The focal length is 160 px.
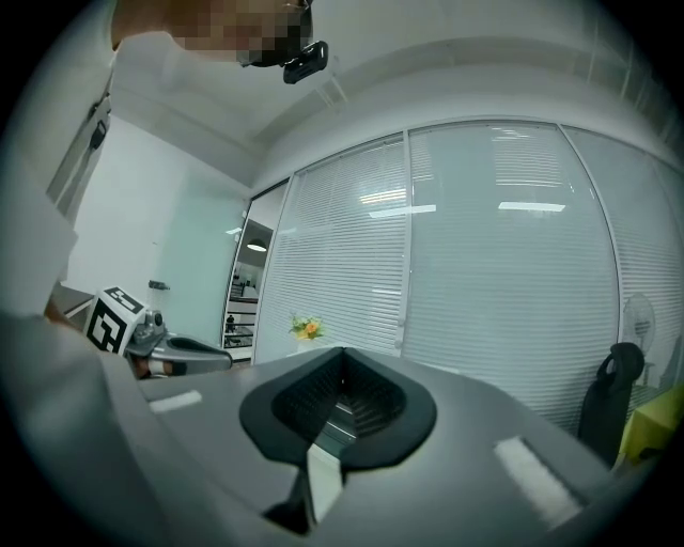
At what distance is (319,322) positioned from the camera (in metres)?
0.707

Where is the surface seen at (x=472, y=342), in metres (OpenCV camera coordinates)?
(0.491, 0.275, 0.484)

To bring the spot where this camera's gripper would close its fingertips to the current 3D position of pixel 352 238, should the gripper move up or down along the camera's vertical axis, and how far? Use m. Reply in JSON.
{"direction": "up", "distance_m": 0.229}

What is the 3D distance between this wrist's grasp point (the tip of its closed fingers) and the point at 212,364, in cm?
17.4

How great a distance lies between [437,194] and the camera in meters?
0.676

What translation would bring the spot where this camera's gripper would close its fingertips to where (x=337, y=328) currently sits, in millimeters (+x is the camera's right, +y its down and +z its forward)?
(-24, 258, 716)

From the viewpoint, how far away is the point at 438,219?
65.6 cm

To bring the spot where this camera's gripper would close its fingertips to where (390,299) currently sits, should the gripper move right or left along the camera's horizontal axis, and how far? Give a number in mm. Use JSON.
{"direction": "right", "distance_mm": 222}

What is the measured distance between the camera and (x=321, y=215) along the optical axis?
1087mm

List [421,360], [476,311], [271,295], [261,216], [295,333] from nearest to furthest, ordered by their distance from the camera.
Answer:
[476,311] < [421,360] < [295,333] < [271,295] < [261,216]

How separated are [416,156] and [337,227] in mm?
638

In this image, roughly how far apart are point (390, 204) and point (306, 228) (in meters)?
0.615

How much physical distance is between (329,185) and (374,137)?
1.592 feet

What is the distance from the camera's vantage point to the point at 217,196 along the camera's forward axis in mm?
1586

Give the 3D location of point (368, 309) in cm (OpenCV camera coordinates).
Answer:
(12.0, 19.0, 75.7)

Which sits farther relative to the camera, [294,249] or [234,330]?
[234,330]

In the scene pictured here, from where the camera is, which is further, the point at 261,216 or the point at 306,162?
the point at 261,216

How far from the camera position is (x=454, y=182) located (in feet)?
2.089

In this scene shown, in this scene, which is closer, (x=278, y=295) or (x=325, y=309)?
(x=325, y=309)

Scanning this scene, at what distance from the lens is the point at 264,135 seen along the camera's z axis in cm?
186.2

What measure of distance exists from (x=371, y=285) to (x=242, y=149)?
2.634 m

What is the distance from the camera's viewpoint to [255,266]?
7.464 ft

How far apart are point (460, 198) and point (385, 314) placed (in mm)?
645

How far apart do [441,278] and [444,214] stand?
297 mm

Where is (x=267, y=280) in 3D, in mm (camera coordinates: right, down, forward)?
(-611, 87, 1238)

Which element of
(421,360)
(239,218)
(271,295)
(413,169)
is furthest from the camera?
(239,218)

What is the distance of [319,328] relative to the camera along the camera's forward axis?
2.221 feet
